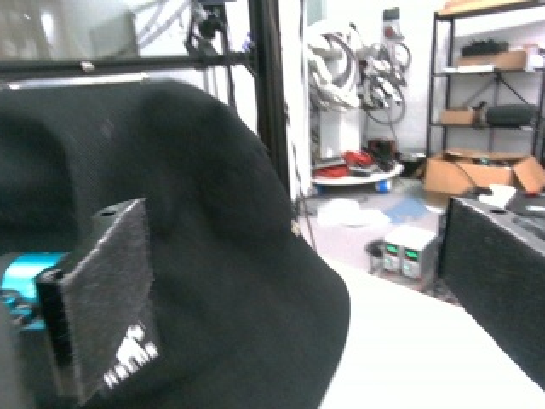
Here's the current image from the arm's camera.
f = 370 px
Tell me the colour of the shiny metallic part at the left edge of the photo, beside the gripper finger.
The shiny part is turquoise blue.
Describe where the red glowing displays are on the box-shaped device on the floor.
They're green, on its front.
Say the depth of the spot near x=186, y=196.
about 0.20m
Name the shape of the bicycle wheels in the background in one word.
Round
